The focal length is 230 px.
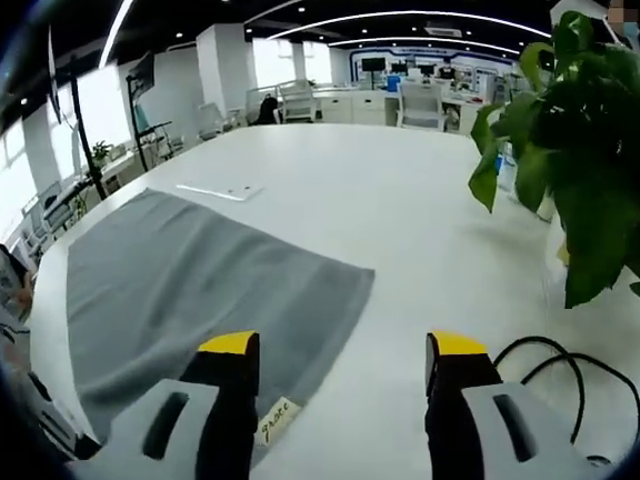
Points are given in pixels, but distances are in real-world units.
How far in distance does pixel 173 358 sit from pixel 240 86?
15.990ft

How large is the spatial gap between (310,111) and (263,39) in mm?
4037

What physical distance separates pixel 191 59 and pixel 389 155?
17.982 ft

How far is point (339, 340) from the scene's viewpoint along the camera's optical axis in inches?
6.96

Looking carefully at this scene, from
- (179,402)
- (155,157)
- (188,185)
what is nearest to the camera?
(179,402)

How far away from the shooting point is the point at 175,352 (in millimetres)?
173

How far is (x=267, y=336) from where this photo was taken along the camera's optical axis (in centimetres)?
18.6

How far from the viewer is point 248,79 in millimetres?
3744

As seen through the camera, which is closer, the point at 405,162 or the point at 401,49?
the point at 405,162

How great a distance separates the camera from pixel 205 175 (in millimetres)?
553

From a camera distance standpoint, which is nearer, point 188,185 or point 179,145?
point 188,185

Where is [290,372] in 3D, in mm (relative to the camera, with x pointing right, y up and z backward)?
(-24, -102, -158)

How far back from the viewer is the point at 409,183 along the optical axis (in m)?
0.373

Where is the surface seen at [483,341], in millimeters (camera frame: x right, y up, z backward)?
(133, -87, -146)

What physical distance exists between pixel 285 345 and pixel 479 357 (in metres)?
0.147

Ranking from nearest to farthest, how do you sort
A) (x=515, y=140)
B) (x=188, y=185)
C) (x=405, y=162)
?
1. (x=515, y=140)
2. (x=405, y=162)
3. (x=188, y=185)

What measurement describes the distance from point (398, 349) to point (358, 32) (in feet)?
25.258

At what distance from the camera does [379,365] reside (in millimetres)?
154

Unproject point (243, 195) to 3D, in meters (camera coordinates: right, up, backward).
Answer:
(-0.141, 0.082, -0.412)

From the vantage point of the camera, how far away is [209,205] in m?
0.403

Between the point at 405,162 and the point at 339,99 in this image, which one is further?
the point at 339,99

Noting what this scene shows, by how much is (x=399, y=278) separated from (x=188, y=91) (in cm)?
541.9

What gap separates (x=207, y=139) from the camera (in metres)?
2.915
